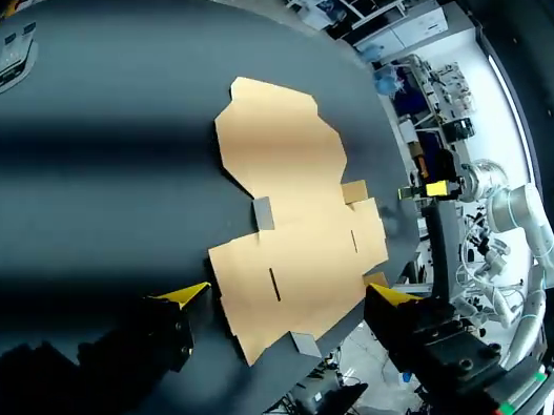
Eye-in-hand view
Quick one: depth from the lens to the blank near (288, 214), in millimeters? 296 mm
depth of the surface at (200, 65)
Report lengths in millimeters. 250 mm
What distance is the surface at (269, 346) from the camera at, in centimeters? 23.8 cm
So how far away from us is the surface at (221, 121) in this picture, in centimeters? 25.2 cm
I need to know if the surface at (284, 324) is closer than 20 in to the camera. yes
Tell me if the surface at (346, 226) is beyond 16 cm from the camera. yes
